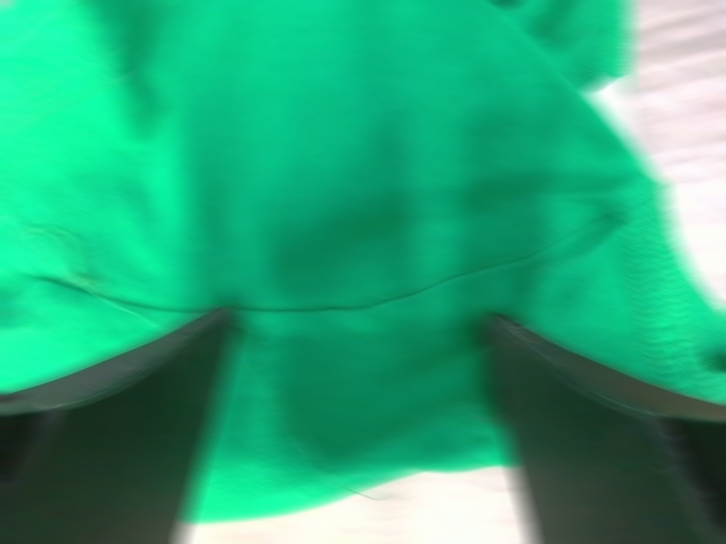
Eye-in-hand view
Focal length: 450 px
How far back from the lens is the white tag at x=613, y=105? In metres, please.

0.131 metres

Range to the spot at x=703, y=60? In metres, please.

0.128 metres

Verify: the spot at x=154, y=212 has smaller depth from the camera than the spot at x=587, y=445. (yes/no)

No

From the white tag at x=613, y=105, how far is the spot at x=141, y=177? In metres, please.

0.157 metres

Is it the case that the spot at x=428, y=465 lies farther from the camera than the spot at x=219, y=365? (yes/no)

Yes

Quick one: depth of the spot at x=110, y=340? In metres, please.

0.169 metres

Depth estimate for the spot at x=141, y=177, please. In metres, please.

0.158 metres

